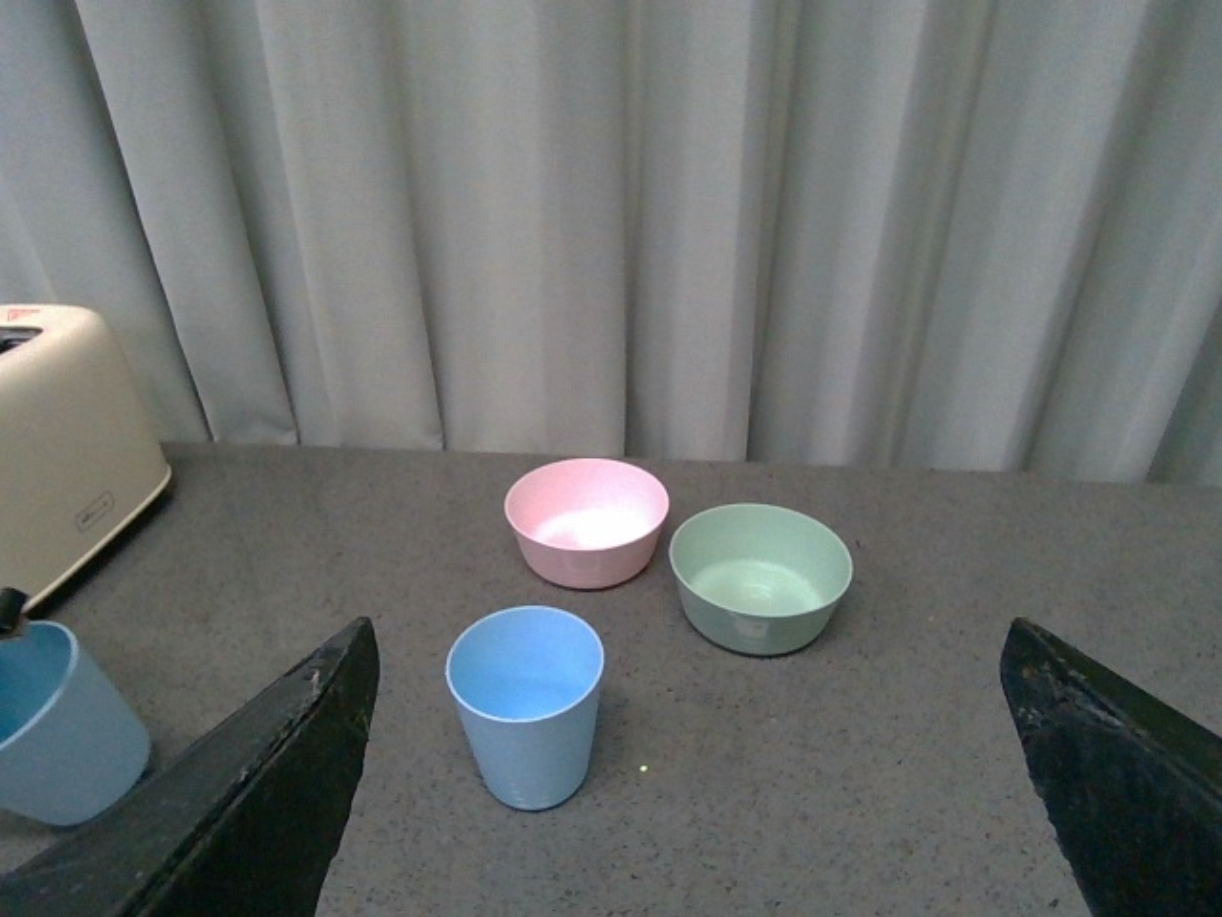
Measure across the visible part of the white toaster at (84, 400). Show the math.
Physical size ≈ 18.5 cm
Edge pixels: (84, 310), (84, 562)
Size in the image = 562 - 310 = 252 px
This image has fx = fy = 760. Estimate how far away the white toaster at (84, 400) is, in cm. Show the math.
Distance = focal length × physical size / size in the image = 760 × 18.5 / 252 = 55.8 cm
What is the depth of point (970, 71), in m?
0.552
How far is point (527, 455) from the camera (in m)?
0.704
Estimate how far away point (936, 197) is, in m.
0.601
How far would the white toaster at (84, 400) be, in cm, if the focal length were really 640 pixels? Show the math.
Distance = focal length × physical size / size in the image = 640 × 18.5 / 252 = 47.0 cm
